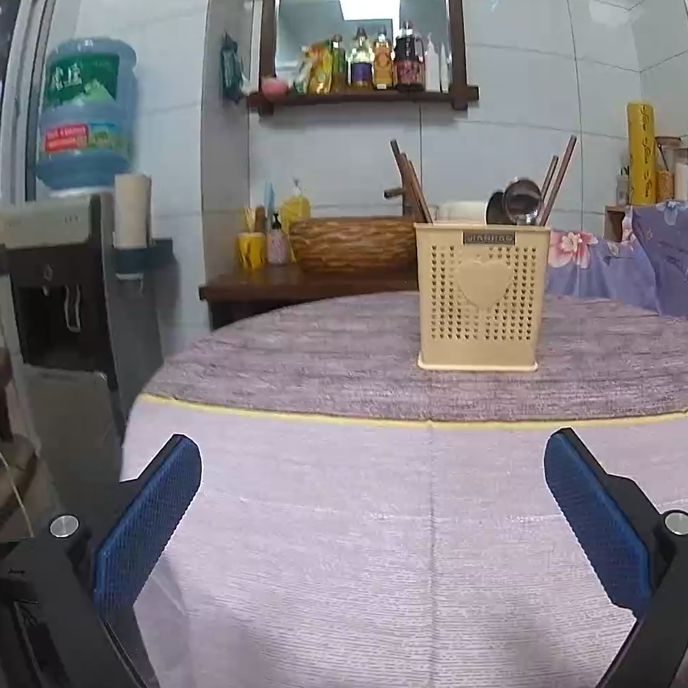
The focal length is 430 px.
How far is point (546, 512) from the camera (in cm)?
22.6
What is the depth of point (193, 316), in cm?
111.3
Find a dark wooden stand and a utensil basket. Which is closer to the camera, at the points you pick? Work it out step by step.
Dark wooden stand: at (245, 293), depth ≈ 102.6 cm
Utensil basket: at (482, 277), depth ≈ 42.4 cm
Compare the depths: 42.4 < 102.6
Answer: utensil basket
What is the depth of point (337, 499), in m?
0.252
